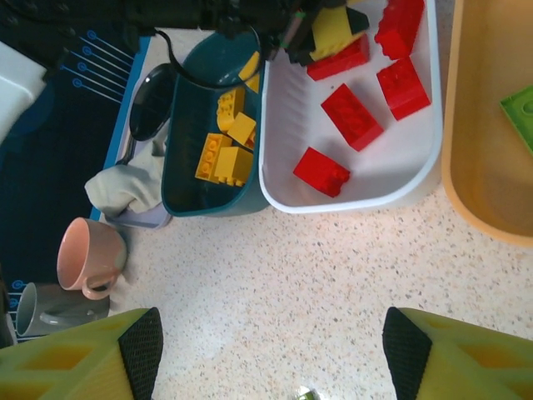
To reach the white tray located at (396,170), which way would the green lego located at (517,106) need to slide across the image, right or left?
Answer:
left
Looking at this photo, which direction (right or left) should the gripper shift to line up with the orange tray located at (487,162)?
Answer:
right
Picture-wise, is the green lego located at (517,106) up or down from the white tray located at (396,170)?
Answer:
up
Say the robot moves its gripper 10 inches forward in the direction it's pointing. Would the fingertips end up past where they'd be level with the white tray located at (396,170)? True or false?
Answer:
True
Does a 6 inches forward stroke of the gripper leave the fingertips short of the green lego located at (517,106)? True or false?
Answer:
True
